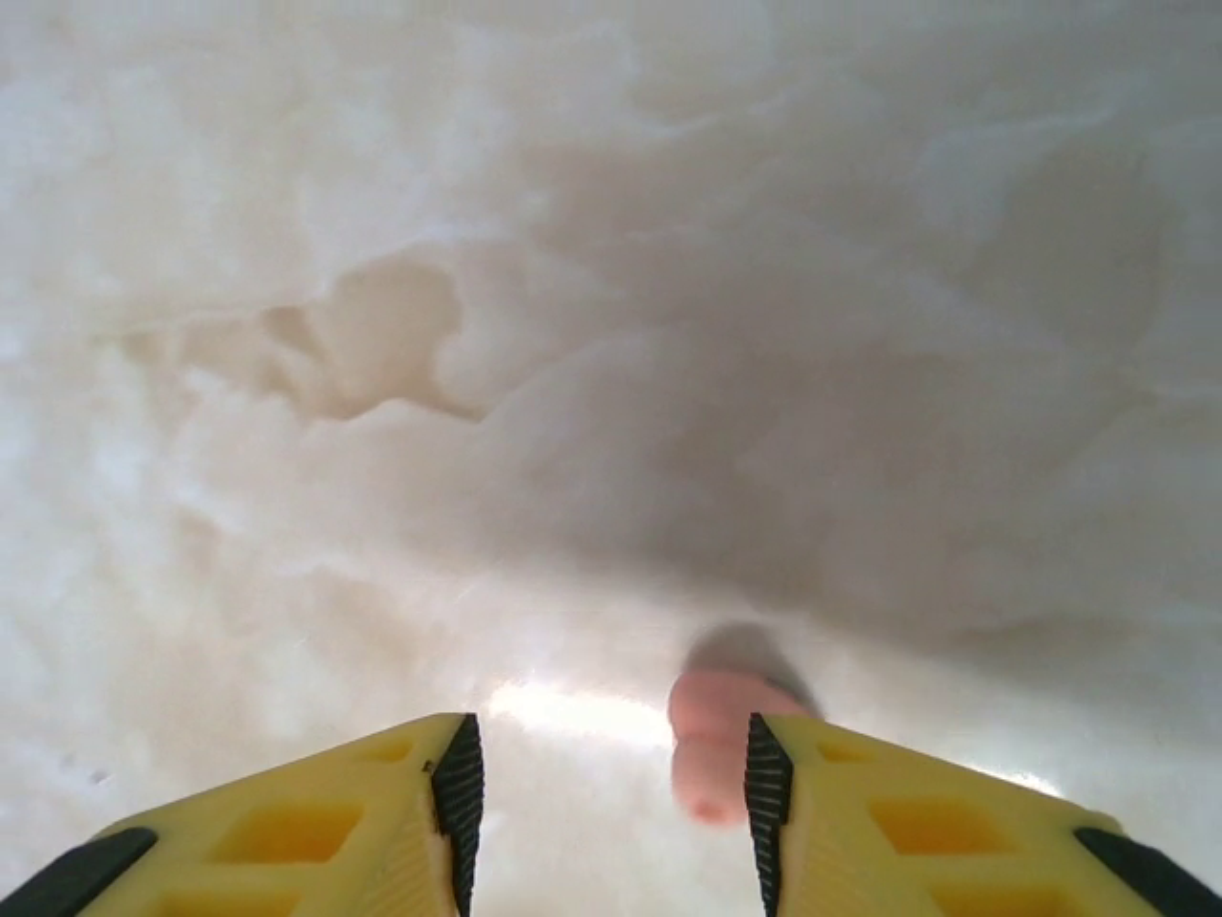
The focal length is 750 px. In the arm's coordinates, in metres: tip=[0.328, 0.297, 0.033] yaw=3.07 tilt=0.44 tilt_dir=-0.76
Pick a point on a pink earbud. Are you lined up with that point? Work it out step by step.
Pink earbud: pixel (711, 746)
Where the gripper would land: (676, 659)
Offset right in the image ≈ 0.008 m
Offset up in the image ≈ -0.008 m
Image right, in the arm's axes = (cos(yaw), sin(yaw)) = (cos(3.07), sin(3.07)) = (-0.997, 0.072)
Image up, in the arm's axes = (-sin(yaw), cos(yaw)) = (-0.072, -0.997)
Move = offset right × image right + offset up × image up = 0.008 × (-0.997, 0.072) + (-0.008) × (-0.072, -0.997) = (-0.007, 0.009) m
New position = tip + move = (0.328, 0.297) + (-0.007, 0.009) = (0.321, 0.306) m
Length of the move = √((-0.007)² + 0.009²) = 0.011 m
Lined up (within 0.02 m)? 0.011 < 0.02, so yes
